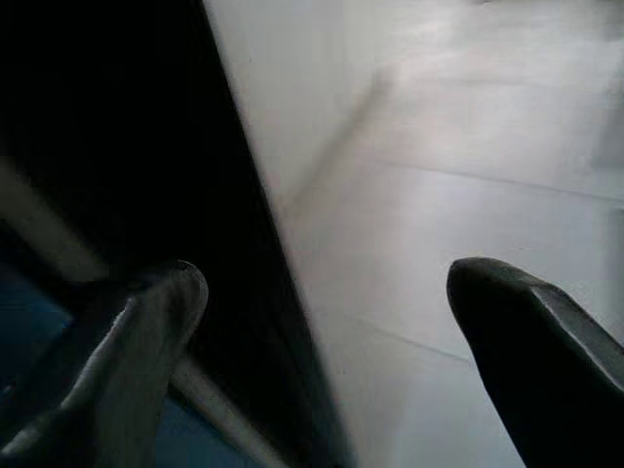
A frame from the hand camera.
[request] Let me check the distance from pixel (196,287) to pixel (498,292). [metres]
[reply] 0.069
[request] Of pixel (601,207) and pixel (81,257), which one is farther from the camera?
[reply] pixel (601,207)
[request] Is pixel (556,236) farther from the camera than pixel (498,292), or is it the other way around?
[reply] pixel (556,236)
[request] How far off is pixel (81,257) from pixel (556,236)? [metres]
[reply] 0.955
